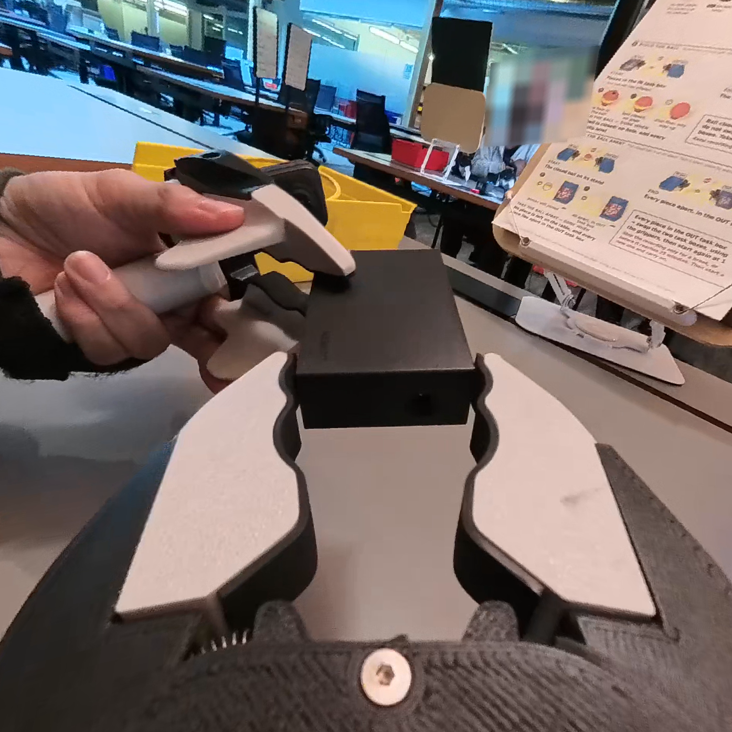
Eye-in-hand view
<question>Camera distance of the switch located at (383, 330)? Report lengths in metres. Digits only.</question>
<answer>0.134</answer>
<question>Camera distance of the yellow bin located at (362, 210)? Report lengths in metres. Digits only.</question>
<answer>0.521</answer>
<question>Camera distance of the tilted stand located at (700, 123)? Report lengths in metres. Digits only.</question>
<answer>0.458</answer>
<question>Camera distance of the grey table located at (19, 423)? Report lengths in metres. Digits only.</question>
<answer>0.253</answer>
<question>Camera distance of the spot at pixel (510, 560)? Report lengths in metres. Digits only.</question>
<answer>0.065</answer>
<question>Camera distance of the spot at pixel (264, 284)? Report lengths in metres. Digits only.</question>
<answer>0.215</answer>
